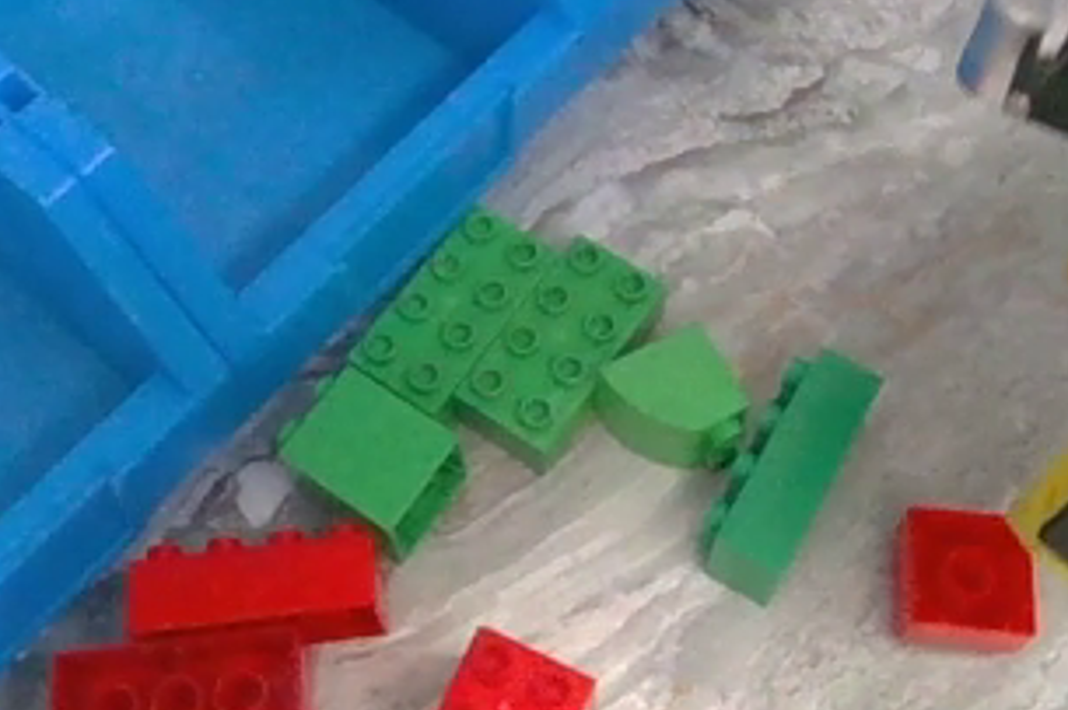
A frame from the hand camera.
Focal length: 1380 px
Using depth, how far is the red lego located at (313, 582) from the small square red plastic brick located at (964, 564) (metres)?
approximately 0.168 metres
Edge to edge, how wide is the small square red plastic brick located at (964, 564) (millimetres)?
approximately 35 millimetres
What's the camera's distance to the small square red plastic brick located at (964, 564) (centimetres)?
approximately 35.5 centimetres
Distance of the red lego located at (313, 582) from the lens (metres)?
approximately 0.348 metres
